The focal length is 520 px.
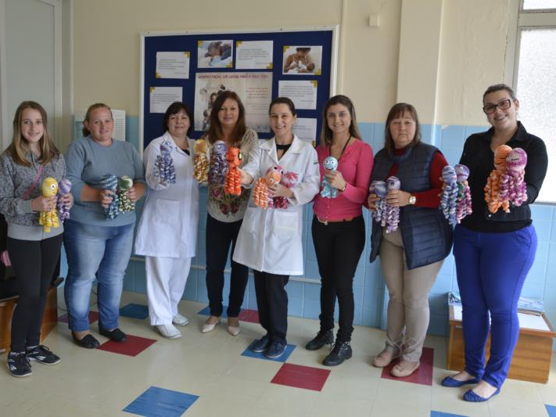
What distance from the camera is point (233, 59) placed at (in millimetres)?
3760

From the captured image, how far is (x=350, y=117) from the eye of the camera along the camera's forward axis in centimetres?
286

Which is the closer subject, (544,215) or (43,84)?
(544,215)

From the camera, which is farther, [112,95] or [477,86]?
[112,95]

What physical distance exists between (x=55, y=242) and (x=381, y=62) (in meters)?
2.31

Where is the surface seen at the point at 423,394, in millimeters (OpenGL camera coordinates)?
(752, -963, -2724)

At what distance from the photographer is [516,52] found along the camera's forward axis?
331 centimetres

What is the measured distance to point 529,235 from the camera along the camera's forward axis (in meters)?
2.54

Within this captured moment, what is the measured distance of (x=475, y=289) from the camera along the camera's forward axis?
2.72 m

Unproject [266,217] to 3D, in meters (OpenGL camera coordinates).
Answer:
(-0.07, -0.05, -2.95)

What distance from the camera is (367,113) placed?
140 inches

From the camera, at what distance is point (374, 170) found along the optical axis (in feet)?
9.38

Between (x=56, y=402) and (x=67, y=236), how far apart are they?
95 centimetres

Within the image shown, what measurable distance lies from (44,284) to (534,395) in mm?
2679

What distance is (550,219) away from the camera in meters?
3.33

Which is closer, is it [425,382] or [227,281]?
[425,382]

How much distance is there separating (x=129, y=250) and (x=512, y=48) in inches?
107

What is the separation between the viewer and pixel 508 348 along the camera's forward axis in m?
2.66

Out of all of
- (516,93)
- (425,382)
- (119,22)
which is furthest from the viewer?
(119,22)

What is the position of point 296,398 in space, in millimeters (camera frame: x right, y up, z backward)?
(94, -956, -2635)

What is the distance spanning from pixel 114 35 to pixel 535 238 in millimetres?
3290

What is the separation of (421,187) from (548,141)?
1.24m

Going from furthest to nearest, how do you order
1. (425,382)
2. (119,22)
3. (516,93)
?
(119,22) > (516,93) > (425,382)
